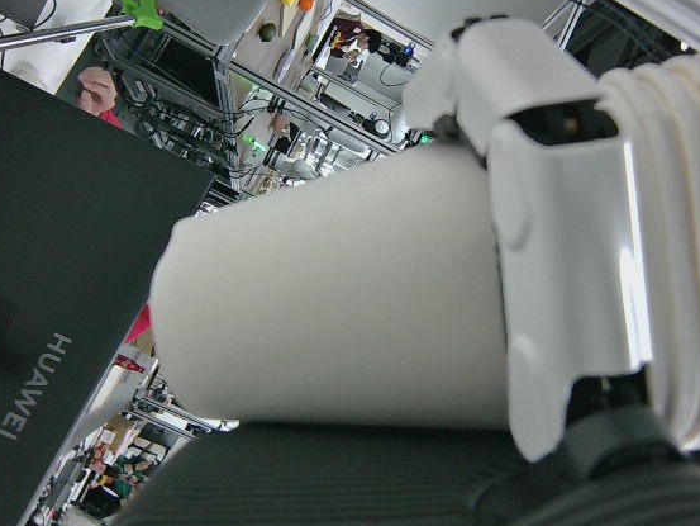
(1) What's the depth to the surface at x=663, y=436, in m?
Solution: 0.084
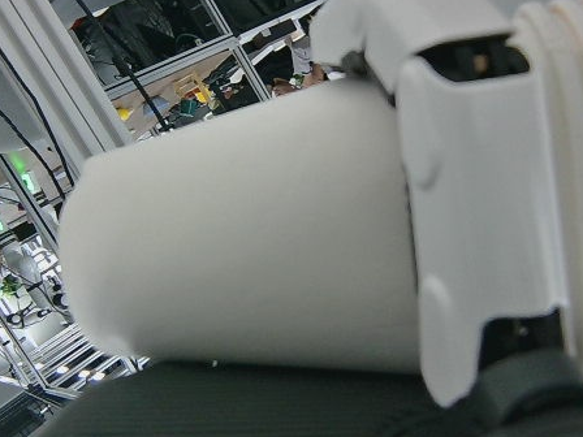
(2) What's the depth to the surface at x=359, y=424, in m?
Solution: 0.097
